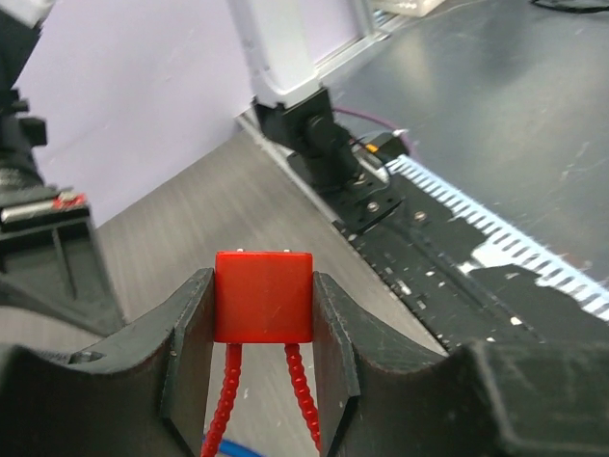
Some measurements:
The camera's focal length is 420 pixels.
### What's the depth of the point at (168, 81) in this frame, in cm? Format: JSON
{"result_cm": 68.1}

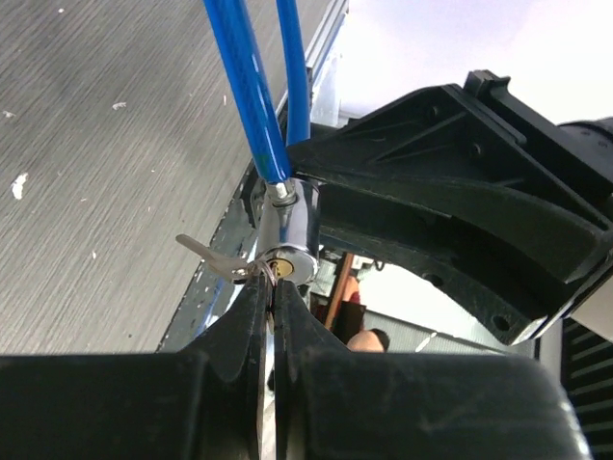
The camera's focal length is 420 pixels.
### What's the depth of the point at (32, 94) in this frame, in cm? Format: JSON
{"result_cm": 14.6}

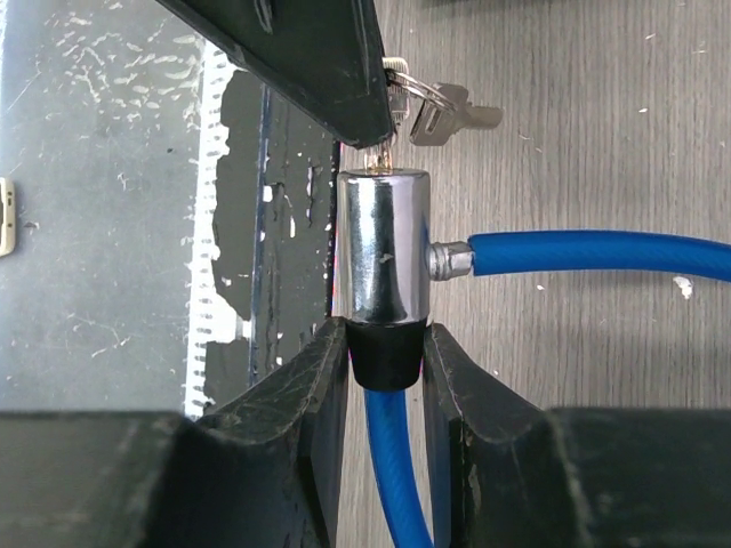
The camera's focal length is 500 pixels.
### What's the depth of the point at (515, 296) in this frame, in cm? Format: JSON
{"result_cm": 24.9}

